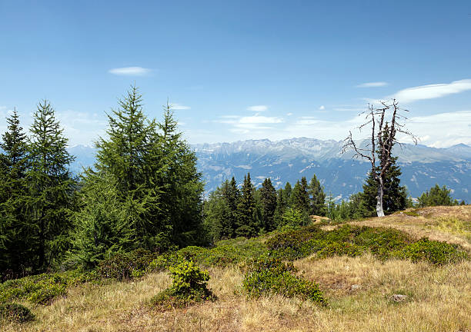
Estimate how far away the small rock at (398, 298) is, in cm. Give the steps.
Edge pixels: (390, 297), (407, 297)
True size ≈ 41.4 cm
Apparent size = 407 − 390 = 17 px
Focal length ≈ 240 px
Distance from the camera = focal length × true size / apparent size = 240 × 41.4 / 17 = 584.5 cm
